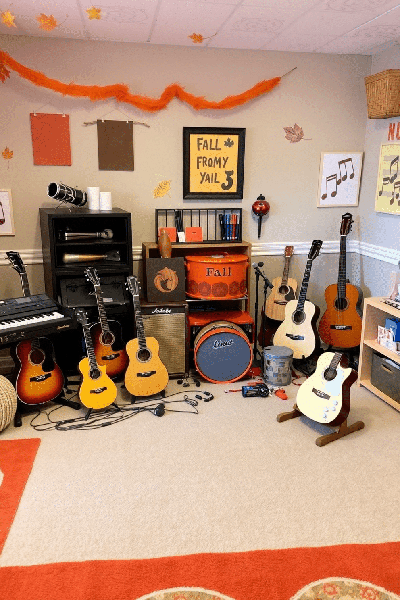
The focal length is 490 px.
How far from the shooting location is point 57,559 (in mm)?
1950

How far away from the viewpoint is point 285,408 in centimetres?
323

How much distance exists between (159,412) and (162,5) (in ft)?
7.79

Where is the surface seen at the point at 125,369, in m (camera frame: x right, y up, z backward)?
(-0.54, -0.50, -3.54)

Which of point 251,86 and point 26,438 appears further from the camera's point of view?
point 251,86

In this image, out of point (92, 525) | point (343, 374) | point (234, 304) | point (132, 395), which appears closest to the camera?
point (92, 525)

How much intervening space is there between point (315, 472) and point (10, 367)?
7.90 feet

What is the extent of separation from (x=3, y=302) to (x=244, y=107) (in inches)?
88.9

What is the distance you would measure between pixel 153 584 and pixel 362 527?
94cm

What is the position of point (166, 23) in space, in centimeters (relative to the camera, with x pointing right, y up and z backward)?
(-21, 171, -304)

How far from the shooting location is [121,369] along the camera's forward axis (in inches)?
138

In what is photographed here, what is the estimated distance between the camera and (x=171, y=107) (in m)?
3.62

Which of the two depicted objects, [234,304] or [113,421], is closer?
[113,421]

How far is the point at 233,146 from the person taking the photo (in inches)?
148

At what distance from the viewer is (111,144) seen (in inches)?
140

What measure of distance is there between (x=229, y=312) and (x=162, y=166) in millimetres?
1225

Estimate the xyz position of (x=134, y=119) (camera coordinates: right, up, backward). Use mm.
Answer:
(-475, 1313, -3576)

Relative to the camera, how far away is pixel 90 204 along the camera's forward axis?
11.4ft

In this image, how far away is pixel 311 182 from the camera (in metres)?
3.99

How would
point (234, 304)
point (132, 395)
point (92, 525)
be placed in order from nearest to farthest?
point (92, 525) → point (132, 395) → point (234, 304)

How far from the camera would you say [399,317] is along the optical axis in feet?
10.3

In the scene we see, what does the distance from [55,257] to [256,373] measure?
1.68m
